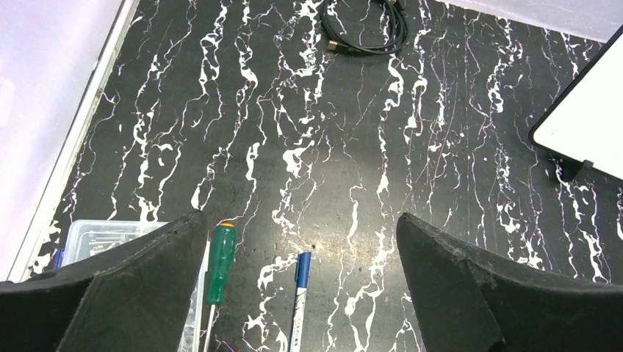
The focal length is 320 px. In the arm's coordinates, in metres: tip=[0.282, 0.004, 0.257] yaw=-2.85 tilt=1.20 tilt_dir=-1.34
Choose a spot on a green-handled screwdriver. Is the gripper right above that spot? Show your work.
Green-handled screwdriver: pixel (223, 238)
Where the gripper would land: (269, 257)
Offset right in the picture ≈ -0.053 m
Offset up in the picture ≈ 0.018 m
Picture right, in the arm's axes = (cos(yaw), sin(yaw)) = (cos(-2.85), sin(-2.85)) = (-0.958, -0.287)
Picture up, in the arm's axes = (-sin(yaw), cos(yaw)) = (0.287, -0.958)
Move = offset right * picture right + offset up * picture up = -0.053 * (-0.958, -0.287) + 0.018 * (0.287, -0.958) = (0.056, -0.002) m
Goal = tip + move = (0.282, 0.004) + (0.056, -0.002) = (0.338, 0.002) m
Distance to move = sqrt(0.056^2 + (-0.002)^2) = 0.056 m
Lined up (within 0.02 m)? 0.056 >= 0.02, so no
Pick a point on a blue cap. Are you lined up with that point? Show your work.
Blue cap: pixel (303, 262)
Where the gripper would land: (269, 257)
Offset right in the picture ≈ 0.040 m
Offset up in the picture ≈ -0.005 m
Picture right, in the arm's axes = (cos(yaw), sin(yaw)) = (cos(-2.85), sin(-2.85)) = (-0.958, -0.287)
Picture up, in the arm's axes = (-sin(yaw), cos(yaw)) = (0.287, -0.958)
Move = offset right * picture right + offset up * picture up = 0.040 * (-0.958, -0.287) + (-0.005) * (0.287, -0.958) = (-0.040, -0.007) m
Goal = tip + move = (0.282, 0.004) + (-0.040, -0.007) = (0.242, -0.003) m
Distance to move = sqrt((-0.040)^2 + (-0.007)^2) = 0.041 m
Lined up (within 0.02 m)? 0.041 >= 0.02, so no
